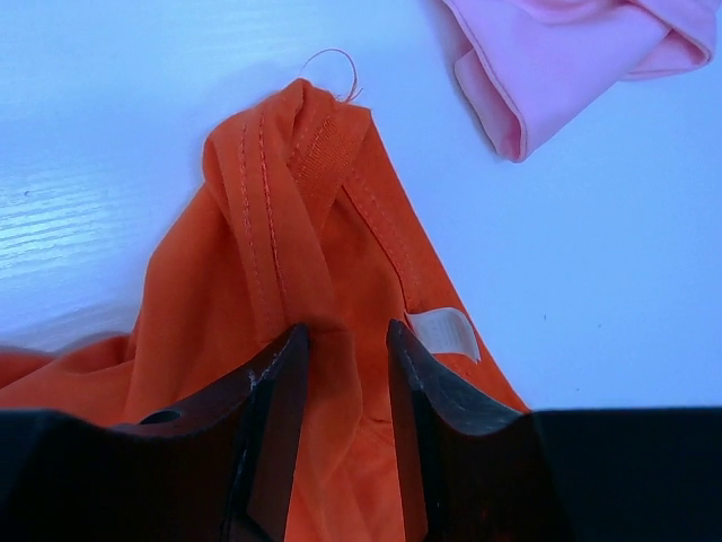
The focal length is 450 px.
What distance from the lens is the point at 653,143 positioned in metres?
0.24

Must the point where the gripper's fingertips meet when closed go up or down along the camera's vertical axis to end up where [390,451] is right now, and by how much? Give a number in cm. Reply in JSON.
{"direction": "down", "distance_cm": 6.6}

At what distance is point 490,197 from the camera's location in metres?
0.21

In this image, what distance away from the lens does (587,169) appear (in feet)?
0.75

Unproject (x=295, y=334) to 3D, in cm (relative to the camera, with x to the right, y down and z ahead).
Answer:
(-2.0, 1.7, 12.9)

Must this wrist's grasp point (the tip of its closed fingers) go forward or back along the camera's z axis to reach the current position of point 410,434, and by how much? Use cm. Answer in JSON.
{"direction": "back", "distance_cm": 7.0}

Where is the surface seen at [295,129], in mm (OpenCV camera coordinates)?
(-23, -49, 150)

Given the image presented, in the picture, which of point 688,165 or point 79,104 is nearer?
point 79,104

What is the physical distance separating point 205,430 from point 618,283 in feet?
0.83

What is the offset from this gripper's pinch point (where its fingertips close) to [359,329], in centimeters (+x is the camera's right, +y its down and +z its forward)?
(0.4, 0.4, 4.2)

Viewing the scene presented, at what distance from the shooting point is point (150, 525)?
4.7 centimetres

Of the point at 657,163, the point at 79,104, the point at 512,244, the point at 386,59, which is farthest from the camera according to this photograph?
the point at 657,163

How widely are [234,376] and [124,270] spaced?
8.6 cm

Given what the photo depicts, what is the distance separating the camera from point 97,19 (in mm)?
140

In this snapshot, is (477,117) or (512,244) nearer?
(477,117)

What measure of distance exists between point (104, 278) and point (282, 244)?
0.214ft

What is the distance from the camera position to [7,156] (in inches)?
5.46

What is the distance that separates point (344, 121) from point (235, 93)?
40 mm

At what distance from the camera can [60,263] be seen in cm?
15.0

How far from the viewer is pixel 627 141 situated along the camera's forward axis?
0.23 m

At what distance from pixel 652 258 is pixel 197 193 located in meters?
0.25

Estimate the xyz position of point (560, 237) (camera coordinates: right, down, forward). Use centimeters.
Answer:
(10.2, -1.9, 23.0)

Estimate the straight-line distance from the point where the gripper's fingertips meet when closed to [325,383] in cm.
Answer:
3.1

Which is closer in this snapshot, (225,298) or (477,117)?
(225,298)

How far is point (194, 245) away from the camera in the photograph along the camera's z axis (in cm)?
15.5

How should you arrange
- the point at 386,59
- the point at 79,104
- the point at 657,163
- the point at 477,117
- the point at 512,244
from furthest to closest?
the point at 657,163, the point at 512,244, the point at 477,117, the point at 386,59, the point at 79,104

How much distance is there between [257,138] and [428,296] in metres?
0.10
